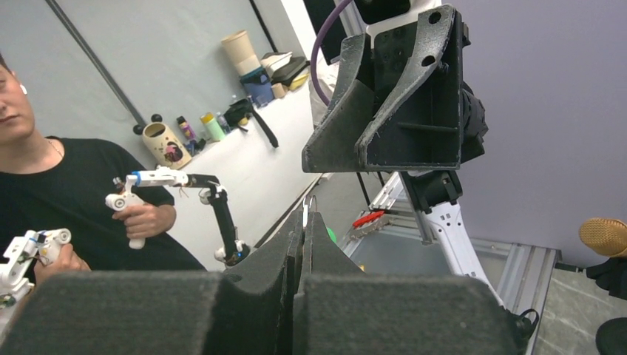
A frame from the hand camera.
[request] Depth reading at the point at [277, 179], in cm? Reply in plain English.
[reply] Looking through the camera, the point at [277, 179] is about 289.8 cm away.
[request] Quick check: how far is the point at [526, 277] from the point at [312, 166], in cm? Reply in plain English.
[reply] Between the point at [526, 277] and the point at [312, 166], the distance is 74.5 cm.
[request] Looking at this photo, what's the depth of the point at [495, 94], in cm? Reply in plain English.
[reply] The point at [495, 94] sits 60.3 cm from the camera.
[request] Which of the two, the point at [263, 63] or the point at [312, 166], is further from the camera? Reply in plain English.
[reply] As for the point at [263, 63] and the point at [312, 166], the farther away is the point at [263, 63].
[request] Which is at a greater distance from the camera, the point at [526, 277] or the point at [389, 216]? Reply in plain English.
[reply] Measured from the camera, the farther of the point at [526, 277] and the point at [389, 216] is the point at [389, 216].
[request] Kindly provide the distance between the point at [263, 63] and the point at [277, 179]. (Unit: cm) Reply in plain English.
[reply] Measured point to point, the point at [263, 63] and the point at [277, 179] are 108.8 cm apart.
